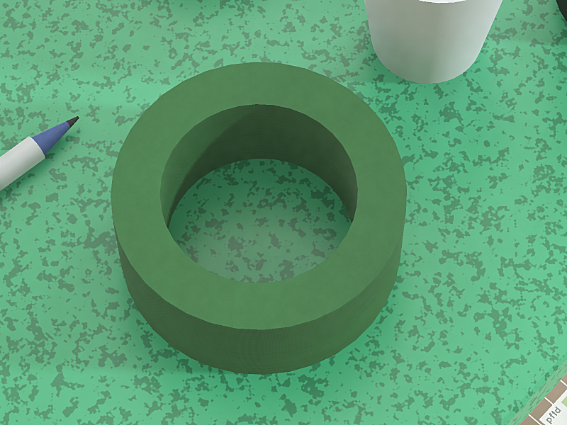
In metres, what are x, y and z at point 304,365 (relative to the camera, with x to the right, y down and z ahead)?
(0.008, 0.060, 0.813)

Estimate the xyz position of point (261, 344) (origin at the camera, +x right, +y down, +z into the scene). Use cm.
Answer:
(-0.8, 5.0, 78.4)

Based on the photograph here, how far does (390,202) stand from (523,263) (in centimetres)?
7.4

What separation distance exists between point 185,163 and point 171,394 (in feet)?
0.302

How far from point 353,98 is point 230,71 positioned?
0.050m

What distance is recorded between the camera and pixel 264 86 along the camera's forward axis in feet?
2.669

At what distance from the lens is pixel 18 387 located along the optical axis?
31.96 inches

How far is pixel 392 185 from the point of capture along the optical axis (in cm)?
79.5

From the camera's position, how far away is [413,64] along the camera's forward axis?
850 mm

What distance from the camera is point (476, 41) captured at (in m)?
0.841

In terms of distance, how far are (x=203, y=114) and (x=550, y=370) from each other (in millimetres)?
169

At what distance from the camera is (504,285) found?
0.830 m

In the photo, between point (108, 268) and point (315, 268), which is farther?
point (108, 268)

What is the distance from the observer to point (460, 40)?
82.8cm

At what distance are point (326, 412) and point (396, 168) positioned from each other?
0.099 m

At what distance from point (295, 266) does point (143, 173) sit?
0.256 ft

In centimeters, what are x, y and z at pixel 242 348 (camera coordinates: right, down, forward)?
(-1.6, 5.2, 78.9)

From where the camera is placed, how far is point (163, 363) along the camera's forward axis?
0.816 meters

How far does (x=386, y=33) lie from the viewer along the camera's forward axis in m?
0.835

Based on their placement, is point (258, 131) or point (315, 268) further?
point (258, 131)
